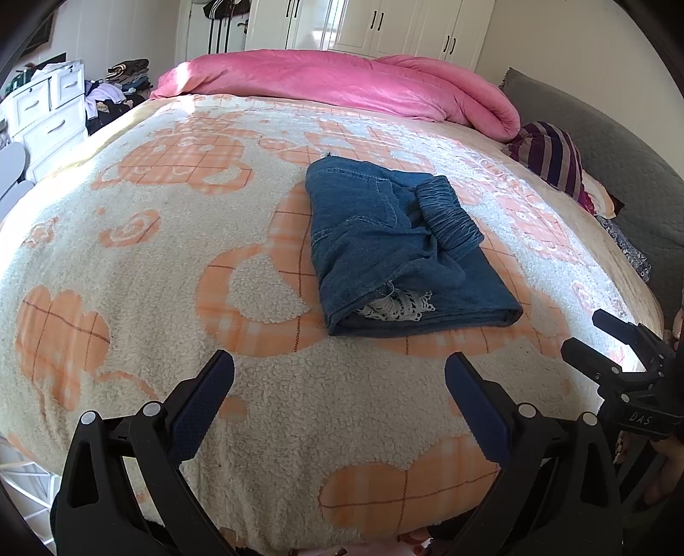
the depth at the pants @ column 402, row 252?
a. 55.9 centimetres b. 14.8 centimetres c. 7.6 centimetres d. 28.7 centimetres
b
What's farther from the viewpoint: the bed @ column 141, row 265 or the pink quilt @ column 342, row 86?
a. the bed b. the pink quilt
b
What distance separates the spot at column 188, row 92 from the camera?
a. 102.9 centimetres b. 61.1 centimetres
b
Depth estimate for the spot at column 247, row 285, please.
a. 17.9 centimetres b. 37.0 centimetres
a
how far away is the spot at column 511, row 352 from the pants @ column 402, row 252
a. 14.0 centimetres b. 8.2 centimetres c. 4.8 centimetres d. 2.8 centimetres
a
Please tell me the depth of the spot at column 375, row 478 as seen from the camera.
a. 11.9 centimetres b. 25.1 centimetres c. 52.9 centimetres
a
Please report the distance between the lens and the spot at column 484, row 440.
a. 6.6 centimetres b. 3.3 centimetres c. 0.8 centimetres d. 1.6 centimetres
a
For the spot at column 511, row 352 and the spot at column 247, row 498, whose distance to the camera is larger?
a. the spot at column 511, row 352 b. the spot at column 247, row 498
a
